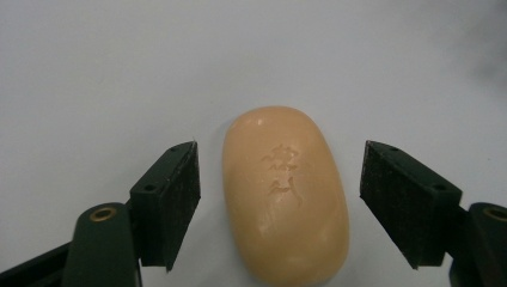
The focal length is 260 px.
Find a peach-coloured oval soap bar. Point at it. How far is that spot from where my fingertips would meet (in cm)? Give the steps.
Where the fingertips would meet: pixel (275, 160), depth ≈ 11.4 cm
Peach-coloured oval soap bar: pixel (282, 184), depth ≈ 11.9 cm
Ahead = object depth − fingertip depth = 11.9 − 11.4 = 0.5 cm
Right of the fingertips ≈ 0.4 cm
Down from the fingertips ≈ 1.1 cm
Straight-line distance = √(ahead² + right² + down²) = √(0.5² + 0.4² + 1.1²) = 1.3 cm
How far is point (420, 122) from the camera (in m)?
0.164
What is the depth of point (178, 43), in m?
0.196
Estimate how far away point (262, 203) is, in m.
0.116
